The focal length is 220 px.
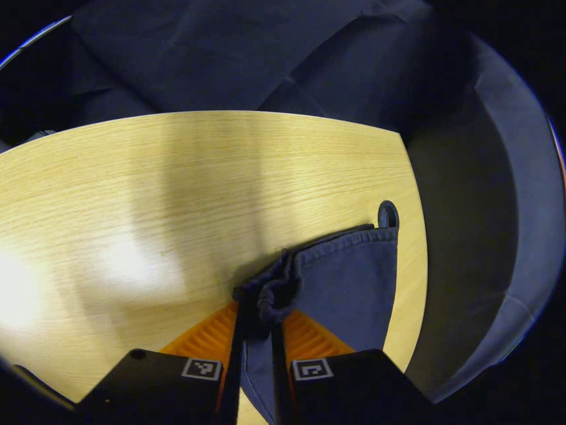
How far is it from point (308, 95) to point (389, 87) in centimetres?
18.9

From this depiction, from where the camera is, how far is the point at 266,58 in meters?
0.336

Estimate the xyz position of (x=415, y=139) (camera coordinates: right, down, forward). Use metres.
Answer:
(0.249, -0.154, 0.317)

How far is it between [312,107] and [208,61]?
0.908 feet

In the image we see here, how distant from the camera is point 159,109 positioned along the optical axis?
0.480 m

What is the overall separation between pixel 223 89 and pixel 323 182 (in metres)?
0.410

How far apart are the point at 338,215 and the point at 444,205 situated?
23.5 centimetres

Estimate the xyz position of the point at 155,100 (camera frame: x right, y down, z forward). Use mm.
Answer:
(-355, -374, 450)

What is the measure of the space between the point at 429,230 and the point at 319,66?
427 millimetres

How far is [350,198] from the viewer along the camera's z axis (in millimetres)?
236

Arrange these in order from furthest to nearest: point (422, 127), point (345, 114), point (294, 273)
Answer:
point (345, 114), point (422, 127), point (294, 273)

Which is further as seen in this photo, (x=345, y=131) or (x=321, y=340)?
(x=345, y=131)

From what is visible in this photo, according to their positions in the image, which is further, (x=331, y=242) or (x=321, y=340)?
(x=331, y=242)

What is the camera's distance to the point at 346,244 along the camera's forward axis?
0.595ft

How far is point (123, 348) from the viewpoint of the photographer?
9.6 centimetres

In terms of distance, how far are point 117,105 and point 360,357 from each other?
0.865m

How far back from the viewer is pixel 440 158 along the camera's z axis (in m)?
0.279

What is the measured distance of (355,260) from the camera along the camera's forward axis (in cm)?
18.8

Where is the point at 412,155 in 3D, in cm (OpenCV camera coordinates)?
(24.6, -12.3, 33.4)

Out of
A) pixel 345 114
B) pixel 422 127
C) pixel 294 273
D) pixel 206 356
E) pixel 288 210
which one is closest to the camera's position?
pixel 206 356

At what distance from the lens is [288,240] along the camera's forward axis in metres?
0.186

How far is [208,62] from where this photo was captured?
0.344m

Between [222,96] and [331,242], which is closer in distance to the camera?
[331,242]
